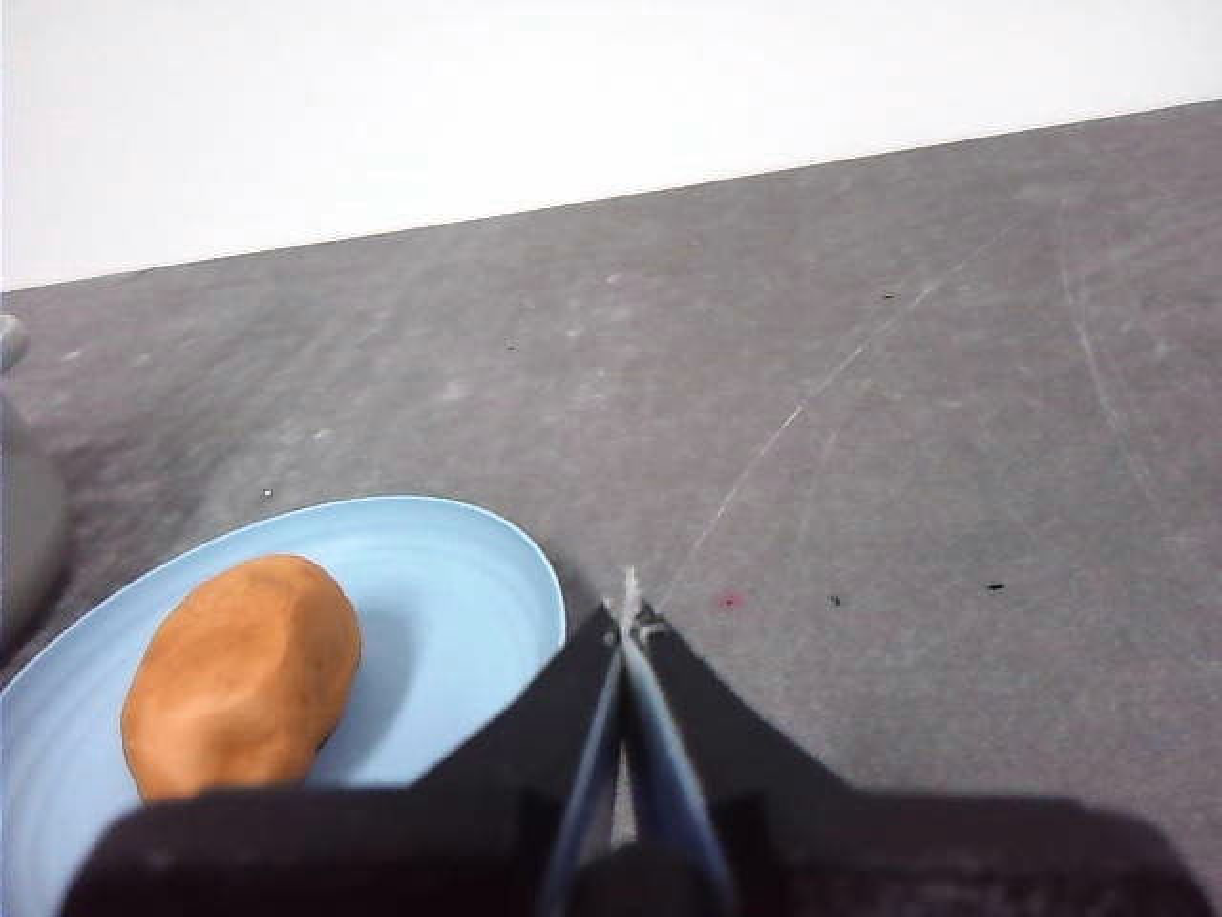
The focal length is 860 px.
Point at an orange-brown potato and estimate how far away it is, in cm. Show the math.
Location: (243, 677)
Opposite edges: (131, 689), (358, 657)
Apparent size = √((358 − 131)² + (689 − 657)²) = 229 px
Physical size ≈ 6.8 cm
Distance from the camera = focal length × physical size / apparent size = 860 × 6.8 / 229 = 25.5 cm
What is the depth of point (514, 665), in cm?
29.5
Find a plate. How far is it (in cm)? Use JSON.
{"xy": [451, 591], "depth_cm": 33.5}
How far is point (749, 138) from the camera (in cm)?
73.3
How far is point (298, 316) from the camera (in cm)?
64.4
